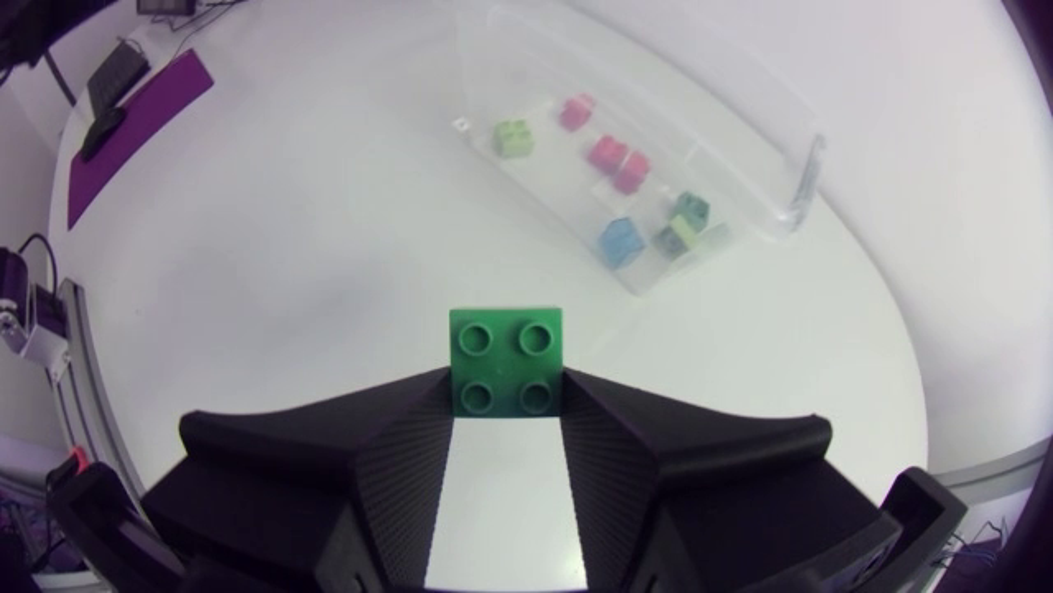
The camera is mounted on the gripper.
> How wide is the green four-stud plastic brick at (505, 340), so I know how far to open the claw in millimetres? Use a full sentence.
From the image, the width of the green four-stud plastic brick at (505, 340) is estimated at 29 millimetres.
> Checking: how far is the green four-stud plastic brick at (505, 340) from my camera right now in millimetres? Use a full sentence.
The scene depth at the green four-stud plastic brick at (505, 340) is 96 millimetres.
